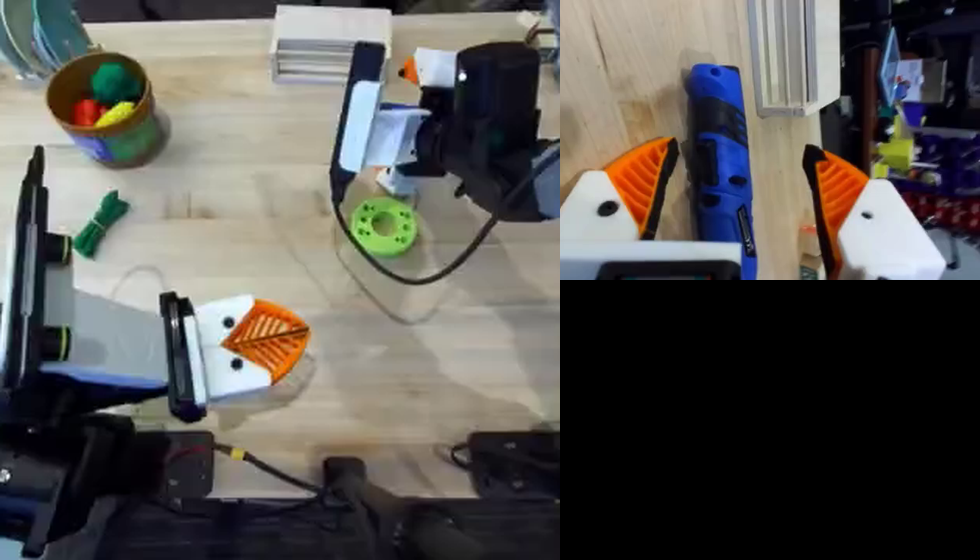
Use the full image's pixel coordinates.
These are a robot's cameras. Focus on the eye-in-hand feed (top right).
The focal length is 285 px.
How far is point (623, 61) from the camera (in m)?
0.177
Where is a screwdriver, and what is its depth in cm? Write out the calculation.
Pixel: (718, 164)
Edges: (698, 174), (749, 169)
Span in pixels = √((749 - 698)² + (174 - 169)²) = 51 px
Physical span ≈ 4.0 cm
Distance = focal length × physical span / span in pixels = 285 × 4.0 / 51 = 22.4 cm
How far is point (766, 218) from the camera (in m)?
0.332
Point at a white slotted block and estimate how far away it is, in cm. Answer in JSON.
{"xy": [782, 54], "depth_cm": 28.8}
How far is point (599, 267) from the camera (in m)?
0.120
